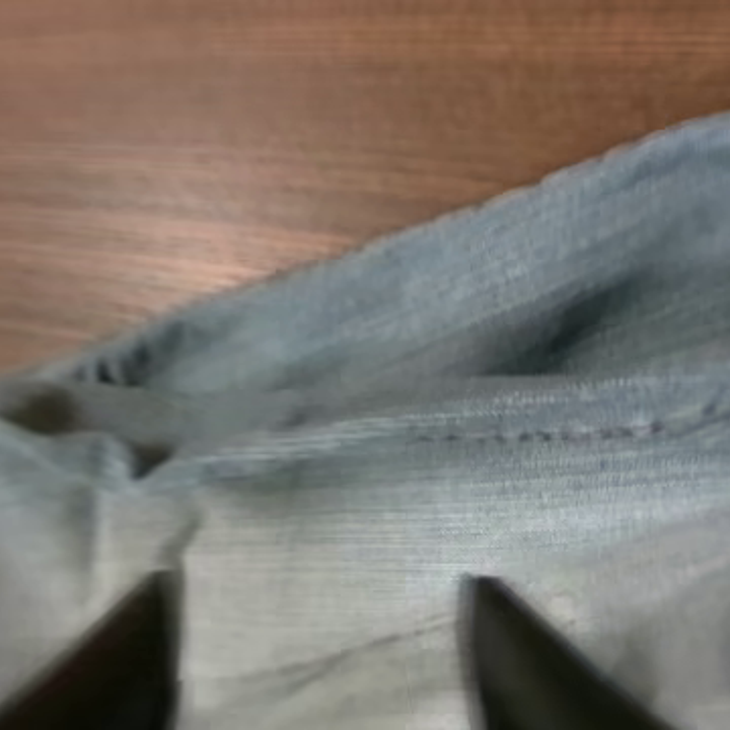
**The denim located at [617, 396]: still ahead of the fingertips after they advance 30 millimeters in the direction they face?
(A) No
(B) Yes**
(B) Yes

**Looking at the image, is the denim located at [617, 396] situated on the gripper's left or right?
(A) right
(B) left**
(A) right

